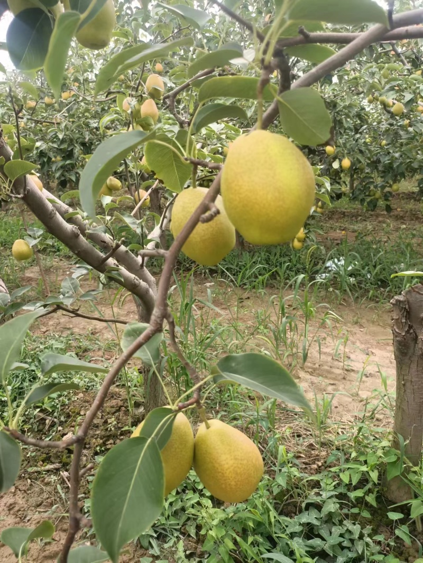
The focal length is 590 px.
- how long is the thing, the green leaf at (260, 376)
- about 8.9 cm
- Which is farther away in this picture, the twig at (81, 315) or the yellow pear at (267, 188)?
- the twig
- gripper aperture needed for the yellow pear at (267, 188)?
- about 7.3 cm
